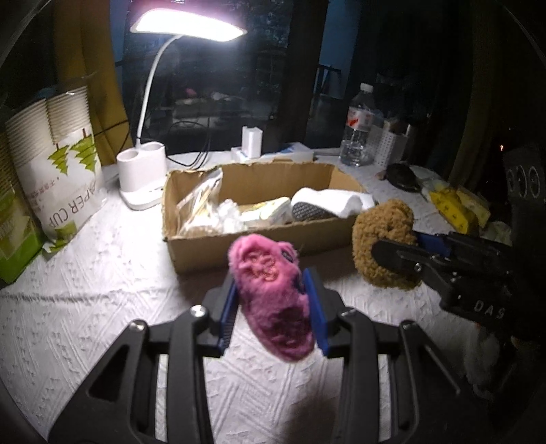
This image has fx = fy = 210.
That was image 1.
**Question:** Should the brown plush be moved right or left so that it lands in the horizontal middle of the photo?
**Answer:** left

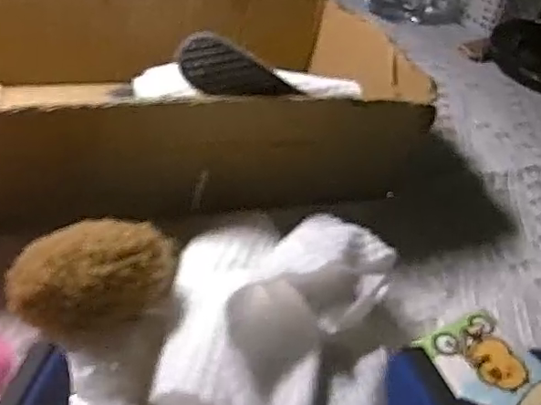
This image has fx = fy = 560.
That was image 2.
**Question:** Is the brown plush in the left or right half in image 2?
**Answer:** left

